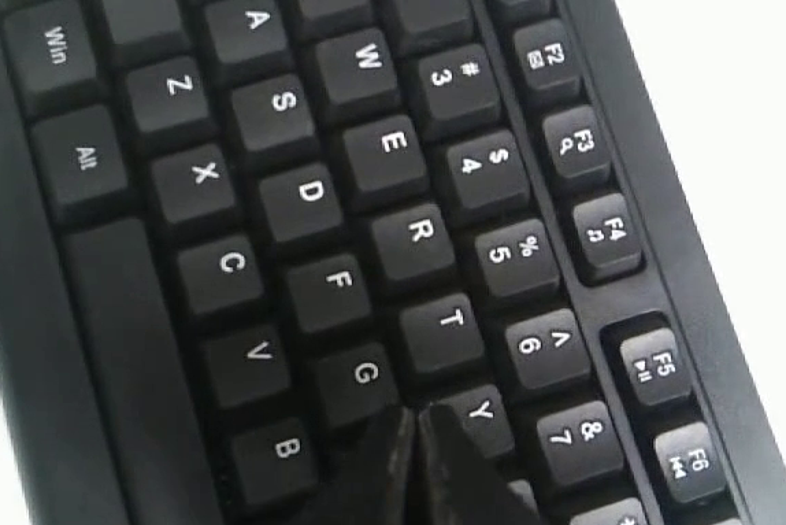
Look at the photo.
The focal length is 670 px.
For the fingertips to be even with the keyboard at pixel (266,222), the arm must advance 3.0 cm.
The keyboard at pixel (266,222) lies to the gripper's left.
